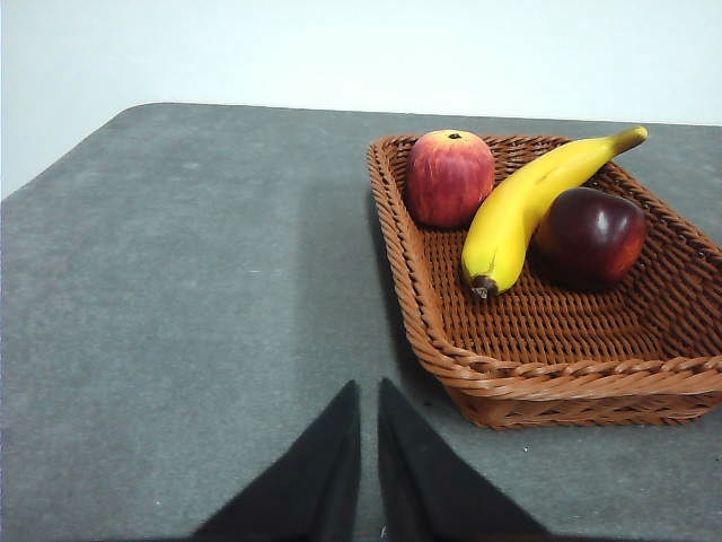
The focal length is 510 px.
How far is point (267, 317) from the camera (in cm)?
32.5
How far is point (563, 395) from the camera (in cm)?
21.0
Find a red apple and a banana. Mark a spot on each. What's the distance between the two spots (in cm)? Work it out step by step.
Red apple: pixel (449, 174), depth ≈ 37.8 cm
Banana: pixel (508, 217), depth ≈ 35.3 cm
Offset in the image plane ≈ 5.0 cm
Depth offset = 37.8 - 35.3 = 2.5 cm
Total distance = √(offset in the image plane² + depth offset²) = √(5.0² + 2.5²) = 5.6 cm
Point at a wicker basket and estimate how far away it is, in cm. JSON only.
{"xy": [557, 343], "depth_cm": 30.5}
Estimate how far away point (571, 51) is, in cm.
67.6
